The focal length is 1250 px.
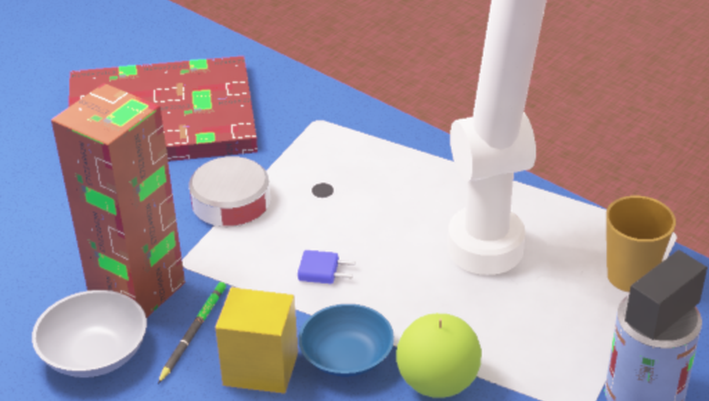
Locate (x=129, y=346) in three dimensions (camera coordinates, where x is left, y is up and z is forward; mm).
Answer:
(213, -139, 1210)

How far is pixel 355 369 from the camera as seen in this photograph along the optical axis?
115.5cm

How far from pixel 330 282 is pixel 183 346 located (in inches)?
6.38

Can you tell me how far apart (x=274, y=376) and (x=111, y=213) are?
210 mm

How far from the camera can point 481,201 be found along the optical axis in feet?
4.070

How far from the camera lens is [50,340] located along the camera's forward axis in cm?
120.9

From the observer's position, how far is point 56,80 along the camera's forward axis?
156.4 centimetres

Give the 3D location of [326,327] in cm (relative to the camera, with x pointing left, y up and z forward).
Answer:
(2.7, -12.2, 121.6)

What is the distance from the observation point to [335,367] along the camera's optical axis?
118.8cm

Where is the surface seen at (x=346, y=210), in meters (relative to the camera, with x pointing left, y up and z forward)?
(0.008, -0.011, 1.366)

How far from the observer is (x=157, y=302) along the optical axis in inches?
49.37

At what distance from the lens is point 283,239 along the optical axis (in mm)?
1332

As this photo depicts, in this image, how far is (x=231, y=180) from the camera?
1354 millimetres

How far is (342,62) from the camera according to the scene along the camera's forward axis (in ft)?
9.599

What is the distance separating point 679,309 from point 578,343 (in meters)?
0.161

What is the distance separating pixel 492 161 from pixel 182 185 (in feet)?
1.265
